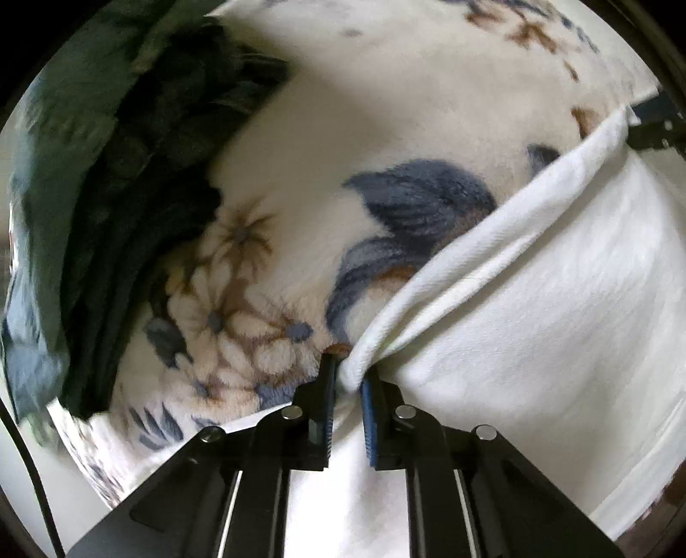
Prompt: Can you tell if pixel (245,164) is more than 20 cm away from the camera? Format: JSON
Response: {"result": false}

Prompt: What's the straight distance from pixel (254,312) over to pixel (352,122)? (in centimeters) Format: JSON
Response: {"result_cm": 8.5}

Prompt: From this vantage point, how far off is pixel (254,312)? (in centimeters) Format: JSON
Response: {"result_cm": 10.2}

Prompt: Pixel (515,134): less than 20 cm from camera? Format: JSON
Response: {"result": true}

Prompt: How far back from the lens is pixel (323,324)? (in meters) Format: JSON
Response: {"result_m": 0.097}

